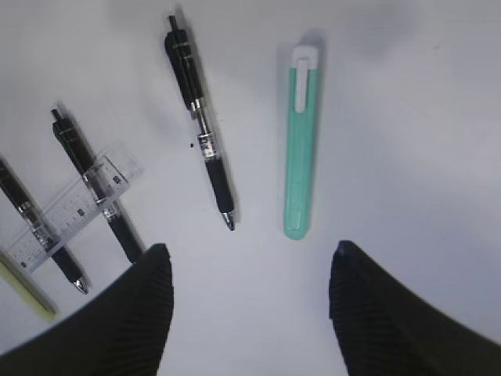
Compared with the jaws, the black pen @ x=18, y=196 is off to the left.
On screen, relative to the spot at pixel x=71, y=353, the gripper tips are higher.
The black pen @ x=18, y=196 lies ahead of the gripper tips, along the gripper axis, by 19 cm.
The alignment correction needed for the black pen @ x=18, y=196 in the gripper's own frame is 19 cm left and 8 cm down.
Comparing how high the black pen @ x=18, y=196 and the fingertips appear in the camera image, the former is higher.
